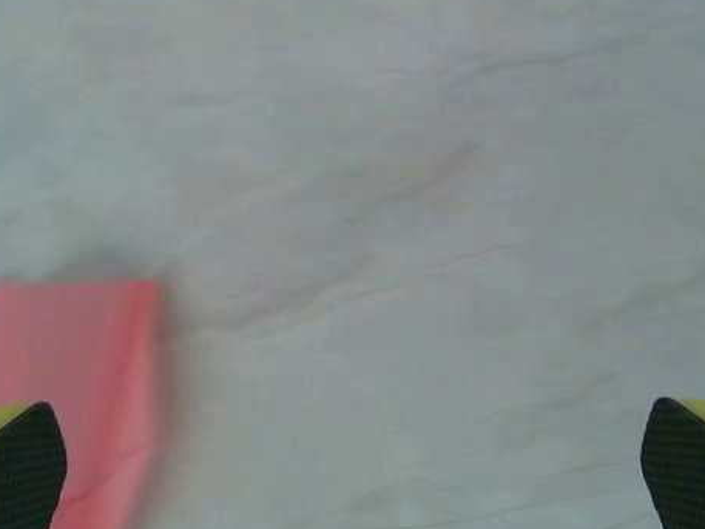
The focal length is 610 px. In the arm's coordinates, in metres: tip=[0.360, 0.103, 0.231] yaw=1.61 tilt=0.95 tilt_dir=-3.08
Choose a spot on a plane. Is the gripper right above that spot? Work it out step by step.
Plane: pixel (59, 358)
Where the gripper would land: (368, 498)
Gap right in the image ≈ -0.160 m
Gap up in the image ≈ 0.067 m
Image right, in the arm's axes = (cos(yaw), sin(yaw)) = (cos(1.61), sin(1.61)) = (-0.039, 0.999)
Image up, in the arm's axes = (-sin(yaw), cos(yaw)) = (-0.999, -0.039)
Move = gap right × image right + gap up × image up = -0.160 × (-0.039, 0.999) + 0.067 × (-0.999, -0.039) = (-0.061, -0.162) m
Target = tip + move = (0.360, 0.103) + (-0.061, -0.162) = (0.299, -0.059) m
Distance to move = √((-0.061)² + (-0.162)²) = 0.173 m
Lined up (within 0.02 m)? 0.173 ≥ 0.02, so no
